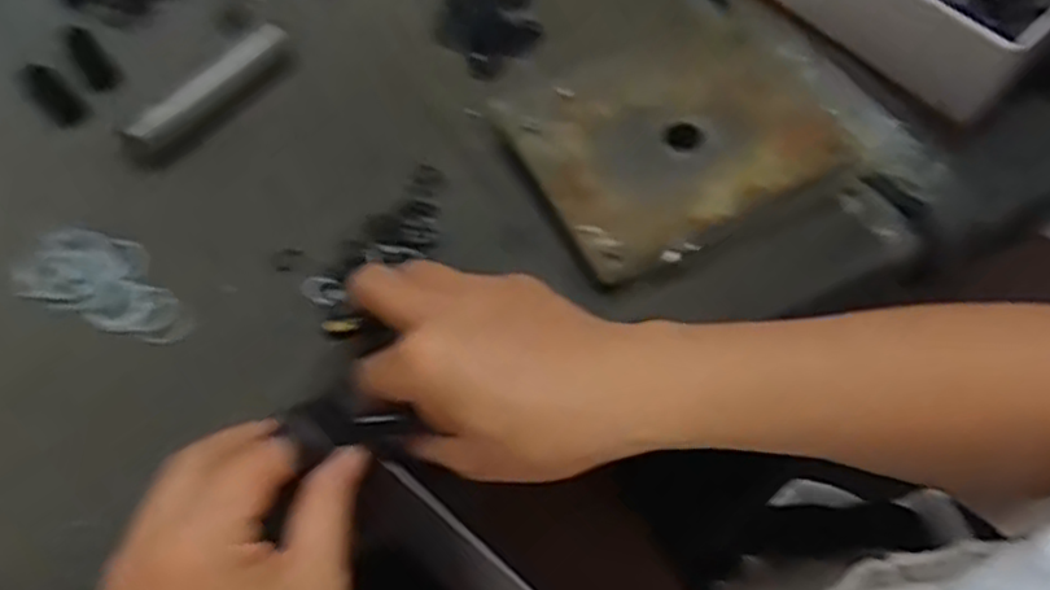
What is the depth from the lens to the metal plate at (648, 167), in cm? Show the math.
Edges: (543, 198), (804, 72)
Real size across the view ≈ 14.9 cm
Size in the image = √((804 − 543)² + (198 − 72)²) = 290 px
Focal length ≈ 860 px
Distance from the camera = focal length × real size ÷ size in the image = 860 × 14.9 ÷ 290 = 44.2 cm
